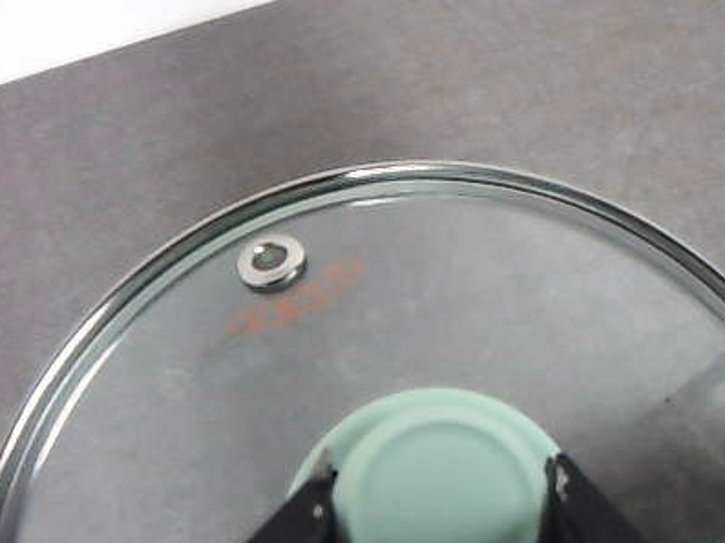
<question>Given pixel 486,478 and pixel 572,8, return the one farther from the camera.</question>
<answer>Pixel 572,8</answer>
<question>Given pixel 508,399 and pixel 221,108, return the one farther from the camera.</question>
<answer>Pixel 221,108</answer>
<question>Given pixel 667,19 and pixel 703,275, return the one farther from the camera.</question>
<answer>Pixel 667,19</answer>
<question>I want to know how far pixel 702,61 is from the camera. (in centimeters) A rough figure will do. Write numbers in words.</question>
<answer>Forty-seven centimetres</answer>
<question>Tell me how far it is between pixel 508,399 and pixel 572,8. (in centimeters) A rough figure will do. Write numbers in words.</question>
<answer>Thirty-seven centimetres</answer>
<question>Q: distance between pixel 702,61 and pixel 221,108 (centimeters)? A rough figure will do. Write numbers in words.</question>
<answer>Twenty-eight centimetres</answer>
